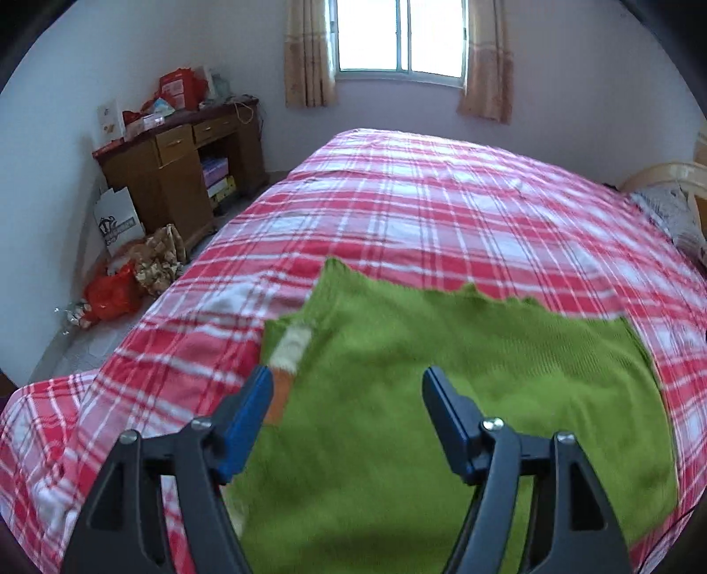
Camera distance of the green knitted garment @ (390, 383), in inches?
6.9 inches.
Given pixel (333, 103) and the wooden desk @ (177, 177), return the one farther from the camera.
Pixel (333, 103).
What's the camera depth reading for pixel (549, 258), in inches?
12.3 inches.
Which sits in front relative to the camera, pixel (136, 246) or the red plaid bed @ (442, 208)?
The red plaid bed @ (442, 208).
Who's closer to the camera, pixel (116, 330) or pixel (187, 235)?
Pixel (116, 330).
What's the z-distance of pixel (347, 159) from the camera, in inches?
24.4 inches.
